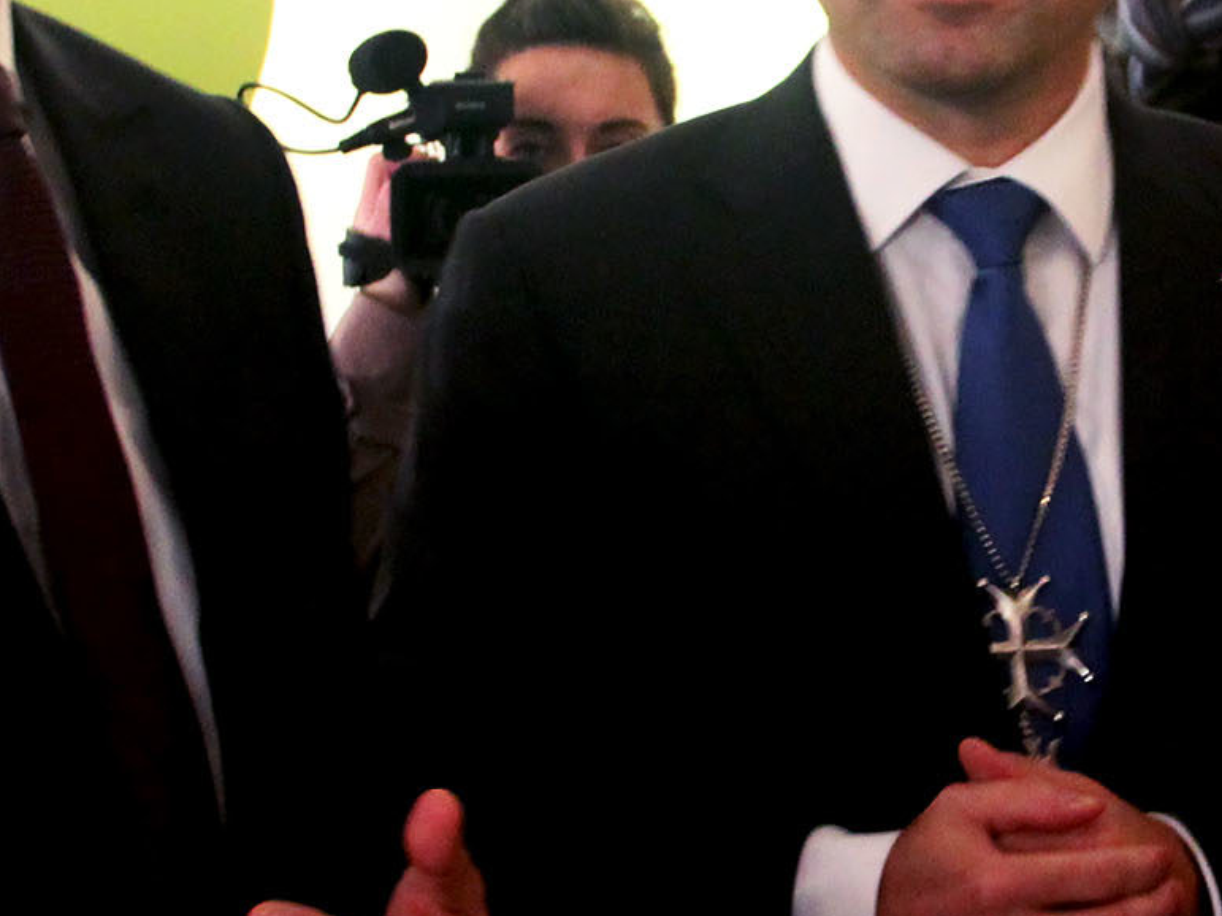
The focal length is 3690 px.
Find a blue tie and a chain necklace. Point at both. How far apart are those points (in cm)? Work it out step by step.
Blue tie: at (1024, 441), depth ≈ 202.2 cm
Chain necklace: at (1008, 577), depth ≈ 200.3 cm
Gap in the image plane ≈ 7.3 cm
Depth gap = 202.2 − 200.3 = 1.9 cm
Straight-line distance = √(gap in the image plane² + depth gap²) = √(7.3² + 1.9²) = 7.5 cm
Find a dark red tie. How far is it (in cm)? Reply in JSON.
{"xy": [65, 438], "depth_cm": 173.6}
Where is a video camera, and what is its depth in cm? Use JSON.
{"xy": [427, 179], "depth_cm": 269.2}
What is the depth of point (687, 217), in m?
2.075
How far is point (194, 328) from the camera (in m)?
1.864
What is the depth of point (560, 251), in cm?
205.9
